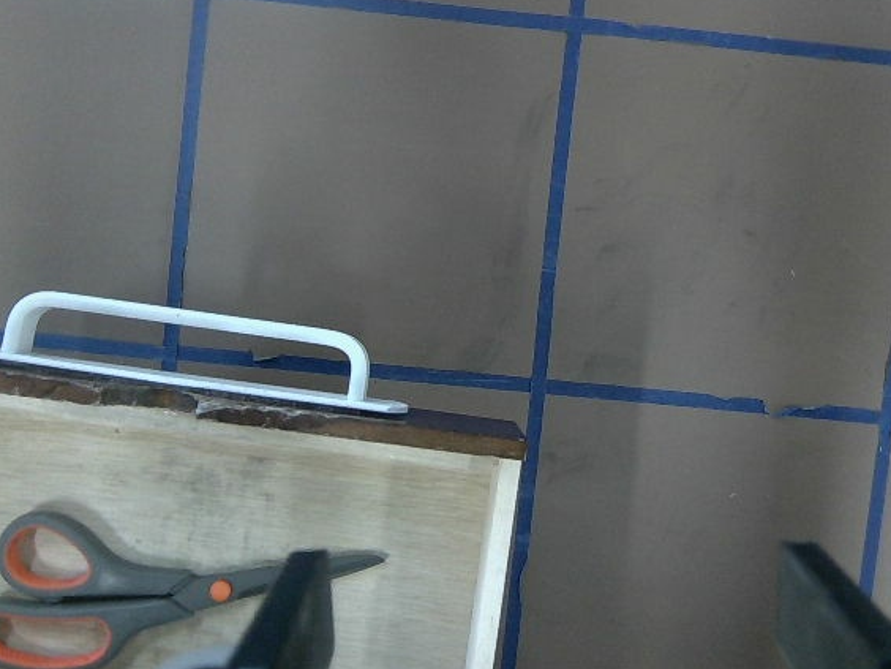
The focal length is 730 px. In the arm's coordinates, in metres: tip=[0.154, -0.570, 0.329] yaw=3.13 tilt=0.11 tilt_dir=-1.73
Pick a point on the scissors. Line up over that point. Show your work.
Scissors: at (92, 608)
Going straight down, the gripper lands at: (518, 434)
Error right in the picture ~ -0.206 m
Error up in the picture ~ -0.089 m
Picture right, in the arm's axes = (cos(yaw), sin(yaw)) = (cos(3.13), sin(3.13)) = (-1.000, 0.012)
Picture up, in the arm's axes = (-sin(yaw), cos(yaw)) = (-0.012, -1.000)
Move = error right * picture right + error up * picture up = -0.206 * (-1.000, 0.012) + (-0.089) * (-0.012, -1.000) = (0.207, 0.087) m
Goal = tip + move = (0.154, -0.570) + (0.207, 0.087) = (0.361, -0.483) m
Distance to move = sqrt(0.207**2 + 0.087**2) = 0.225 m
Lined up to begin with (within 0.02 m)? 0.225 >= 0.02, so no
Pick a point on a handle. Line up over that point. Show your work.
Handle: at (100, 573)
Going straight down, the gripper lands at: (518, 434)
Error right in the picture ~ -0.203 m
Error up in the picture ~ -0.073 m
Picture right, in the arm's axes = (cos(yaw), sin(yaw)) = (cos(3.13), sin(3.13)) = (-1.000, 0.012)
Picture up, in the arm's axes = (-sin(yaw), cos(yaw)) = (-0.012, -1.000)
Move = error right * picture right + error up * picture up = -0.203 * (-1.000, 0.012) + (-0.073) * (-0.012, -1.000) = (0.204, 0.071) m
Goal = tip + move = (0.154, -0.570) + (0.204, 0.071) = (0.358, -0.499) m
Distance to move = sqrt(0.204**2 + 0.071**2) = 0.216 m
Lined up to begin with (within 0.02 m)? 0.216 >= 0.02, so no
